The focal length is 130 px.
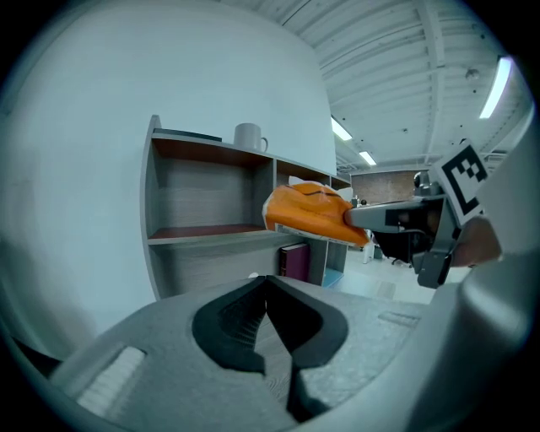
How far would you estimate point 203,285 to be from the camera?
37.6 cm

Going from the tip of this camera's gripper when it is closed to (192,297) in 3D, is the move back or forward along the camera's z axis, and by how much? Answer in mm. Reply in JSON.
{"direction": "back", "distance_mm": 45}

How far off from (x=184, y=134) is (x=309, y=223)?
0.302 m

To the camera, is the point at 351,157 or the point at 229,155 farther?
the point at 351,157

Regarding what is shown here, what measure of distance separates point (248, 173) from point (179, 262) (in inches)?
14.87

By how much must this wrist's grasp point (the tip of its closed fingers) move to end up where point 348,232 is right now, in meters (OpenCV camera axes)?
(0.100, -0.030, 0.045)

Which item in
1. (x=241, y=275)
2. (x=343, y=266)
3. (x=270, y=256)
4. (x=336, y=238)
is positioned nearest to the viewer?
(x=336, y=238)

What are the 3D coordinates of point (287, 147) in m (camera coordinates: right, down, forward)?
(0.085, -0.310, 0.538)

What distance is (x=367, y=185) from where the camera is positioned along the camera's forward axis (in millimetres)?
4048

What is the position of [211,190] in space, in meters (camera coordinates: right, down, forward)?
(-0.181, -0.078, 0.378)

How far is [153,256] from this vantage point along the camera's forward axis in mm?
217

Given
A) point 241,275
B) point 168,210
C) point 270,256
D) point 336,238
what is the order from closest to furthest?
point 336,238
point 168,210
point 241,275
point 270,256

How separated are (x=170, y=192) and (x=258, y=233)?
281 millimetres

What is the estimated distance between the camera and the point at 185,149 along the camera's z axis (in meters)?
0.258

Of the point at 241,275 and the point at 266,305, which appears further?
the point at 241,275

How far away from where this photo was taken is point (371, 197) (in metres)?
3.965

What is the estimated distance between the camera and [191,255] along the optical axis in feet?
1.155

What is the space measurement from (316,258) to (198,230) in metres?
0.532

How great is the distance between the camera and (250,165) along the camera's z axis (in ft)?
1.348

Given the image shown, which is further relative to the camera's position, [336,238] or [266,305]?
[336,238]

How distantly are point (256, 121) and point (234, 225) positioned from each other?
16.32 inches

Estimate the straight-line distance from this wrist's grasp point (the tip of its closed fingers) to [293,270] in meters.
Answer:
0.497

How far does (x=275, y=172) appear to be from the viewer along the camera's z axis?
350mm

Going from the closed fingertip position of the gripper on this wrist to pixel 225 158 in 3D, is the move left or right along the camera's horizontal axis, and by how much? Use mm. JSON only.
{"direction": "left", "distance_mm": 131}

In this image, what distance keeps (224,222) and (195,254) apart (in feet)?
0.454

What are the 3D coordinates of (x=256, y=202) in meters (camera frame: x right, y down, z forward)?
(-0.043, -0.044, 0.432)

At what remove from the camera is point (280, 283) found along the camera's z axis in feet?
0.296
